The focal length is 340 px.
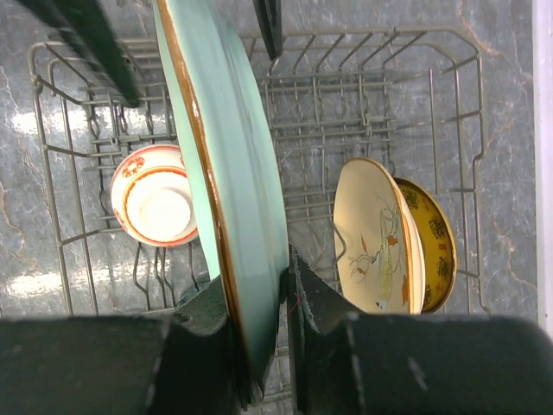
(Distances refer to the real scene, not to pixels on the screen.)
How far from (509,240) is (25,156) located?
62.9 cm

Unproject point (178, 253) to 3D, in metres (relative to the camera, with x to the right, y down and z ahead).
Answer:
(-0.114, 0.053, 0.397)

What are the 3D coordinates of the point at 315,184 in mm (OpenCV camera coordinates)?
(51, -30, 423)

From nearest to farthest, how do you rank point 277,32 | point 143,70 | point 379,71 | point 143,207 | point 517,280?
1. point 277,32
2. point 143,207
3. point 143,70
4. point 379,71
5. point 517,280

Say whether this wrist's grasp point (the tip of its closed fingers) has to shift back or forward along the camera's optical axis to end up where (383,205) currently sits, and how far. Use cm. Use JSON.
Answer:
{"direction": "forward", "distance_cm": 16.0}

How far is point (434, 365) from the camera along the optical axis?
0.031 metres

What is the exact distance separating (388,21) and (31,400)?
0.506 meters

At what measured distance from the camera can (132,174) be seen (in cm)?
32.1

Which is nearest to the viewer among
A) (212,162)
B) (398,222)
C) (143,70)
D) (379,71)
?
(212,162)

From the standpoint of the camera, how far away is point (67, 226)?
37.3 centimetres

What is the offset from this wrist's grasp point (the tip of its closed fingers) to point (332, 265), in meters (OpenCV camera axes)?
(0.075, 0.053, 0.284)

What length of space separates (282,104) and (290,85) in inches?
0.99

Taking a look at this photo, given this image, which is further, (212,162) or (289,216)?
(289,216)

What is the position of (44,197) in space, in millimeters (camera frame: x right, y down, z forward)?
(-253, -12, 368)

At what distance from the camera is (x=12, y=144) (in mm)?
359

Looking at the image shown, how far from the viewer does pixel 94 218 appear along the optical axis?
377 mm

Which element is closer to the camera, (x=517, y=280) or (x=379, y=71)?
(x=379, y=71)

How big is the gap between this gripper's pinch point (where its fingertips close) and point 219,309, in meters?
0.068

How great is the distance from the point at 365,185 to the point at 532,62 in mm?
363

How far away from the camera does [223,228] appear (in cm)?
7.3

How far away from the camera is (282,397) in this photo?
42.9cm

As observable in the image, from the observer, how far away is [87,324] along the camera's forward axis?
3.4 centimetres

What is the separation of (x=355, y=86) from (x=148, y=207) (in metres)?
0.290

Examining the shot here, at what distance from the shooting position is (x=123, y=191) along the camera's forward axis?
0.322 metres

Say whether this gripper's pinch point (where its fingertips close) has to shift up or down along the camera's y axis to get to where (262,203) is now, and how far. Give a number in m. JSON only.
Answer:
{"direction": "up", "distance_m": 0.022}

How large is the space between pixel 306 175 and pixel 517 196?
0.317 m
